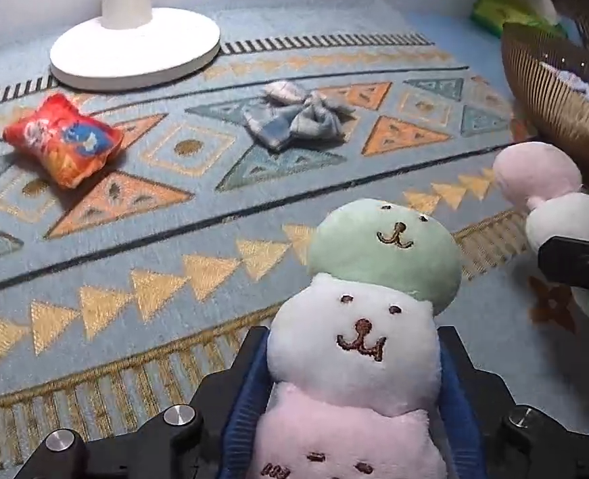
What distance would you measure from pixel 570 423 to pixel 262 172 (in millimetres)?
210

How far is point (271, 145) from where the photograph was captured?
24.5cm

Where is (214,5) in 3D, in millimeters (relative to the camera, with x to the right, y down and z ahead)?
(-96, -254, 401)

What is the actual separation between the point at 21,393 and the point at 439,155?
28.0 centimetres

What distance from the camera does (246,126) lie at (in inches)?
10.35

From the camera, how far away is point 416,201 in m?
0.236

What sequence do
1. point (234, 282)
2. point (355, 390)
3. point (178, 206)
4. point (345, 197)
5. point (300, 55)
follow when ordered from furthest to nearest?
point (300, 55), point (345, 197), point (178, 206), point (234, 282), point (355, 390)

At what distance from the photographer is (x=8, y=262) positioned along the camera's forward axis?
0.171 meters

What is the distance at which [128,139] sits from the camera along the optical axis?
0.792ft

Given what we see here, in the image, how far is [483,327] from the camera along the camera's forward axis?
181 millimetres

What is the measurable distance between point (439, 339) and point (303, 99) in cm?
20.7

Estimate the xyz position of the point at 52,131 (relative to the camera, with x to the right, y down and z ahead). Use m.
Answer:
(-0.138, -0.058, 0.200)

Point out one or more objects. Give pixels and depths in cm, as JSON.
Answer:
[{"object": "blue fabric bow", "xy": [297, 124], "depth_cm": 24.8}, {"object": "red snack packet", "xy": [61, 137], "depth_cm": 20.0}, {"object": "patterned blue rug", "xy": [16, 279], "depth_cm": 16.6}]

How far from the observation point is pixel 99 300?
0.550 ft

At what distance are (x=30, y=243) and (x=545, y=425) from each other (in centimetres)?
21.9

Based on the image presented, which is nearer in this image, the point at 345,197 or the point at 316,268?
the point at 316,268

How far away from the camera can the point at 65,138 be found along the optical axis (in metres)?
0.200

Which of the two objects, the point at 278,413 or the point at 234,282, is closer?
the point at 278,413
